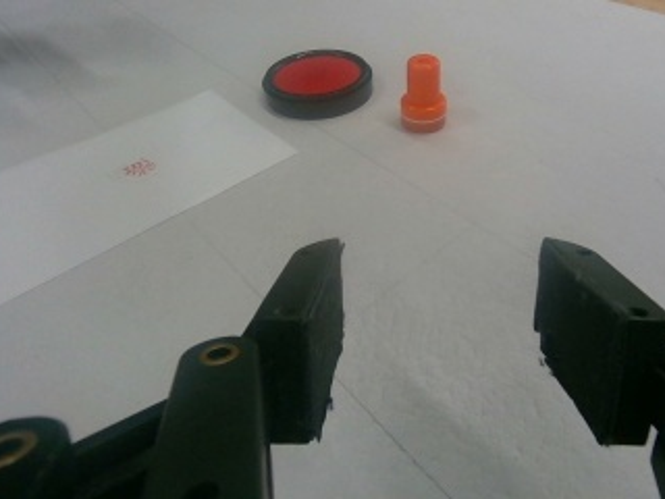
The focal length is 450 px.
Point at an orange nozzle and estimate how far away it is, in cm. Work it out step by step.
Pixel: (424, 100)
Edge pixels: (423, 55), (423, 132)
Size in pixels = 132 - 55 = 77 px
Physical size ≈ 4.0 cm
Distance from the camera = focal length × physical size / size in pixels = 450 × 4.0 / 77 = 23.4 cm
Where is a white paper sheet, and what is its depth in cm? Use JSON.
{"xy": [46, 213], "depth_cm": 22.1}
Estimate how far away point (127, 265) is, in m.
0.196
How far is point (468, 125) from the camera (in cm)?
26.0
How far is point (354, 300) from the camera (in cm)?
17.8
